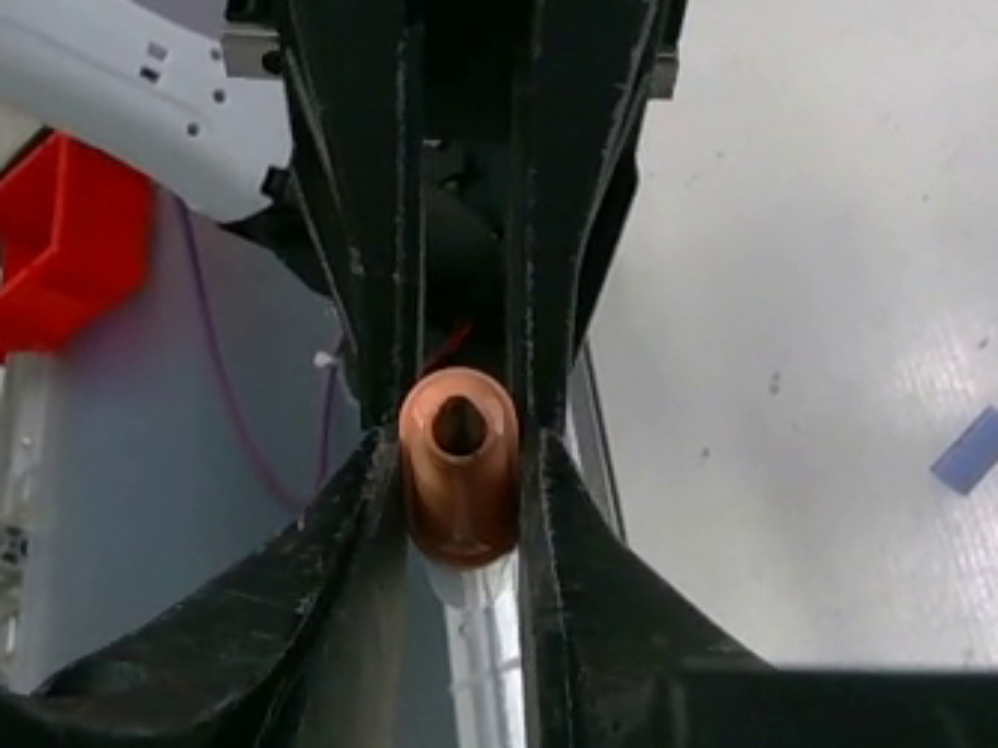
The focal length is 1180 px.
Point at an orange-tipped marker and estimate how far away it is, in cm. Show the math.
Position in the image: (460, 421)
Endpoints: (458, 368), (458, 567)
Apparent size = 567 - 368 = 199 px
Actual size ≈ 2.3 cm
Depth = focal length × actual size / apparent size = 1180 × 2.3 / 199 = 13.6 cm
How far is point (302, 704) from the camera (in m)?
0.072
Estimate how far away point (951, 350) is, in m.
0.423
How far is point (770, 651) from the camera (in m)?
0.431
